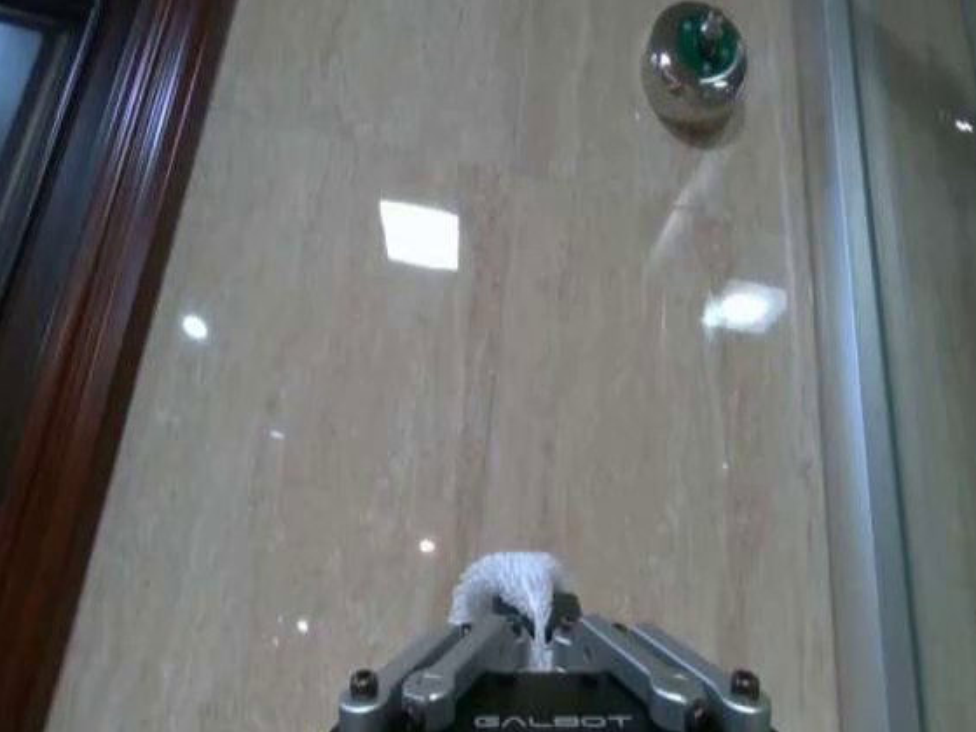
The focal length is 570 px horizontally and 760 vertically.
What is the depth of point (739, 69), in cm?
47.9
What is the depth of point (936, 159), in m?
0.504
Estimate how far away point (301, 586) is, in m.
0.371
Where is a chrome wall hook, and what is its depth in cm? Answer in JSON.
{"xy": [695, 60], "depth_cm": 47.4}
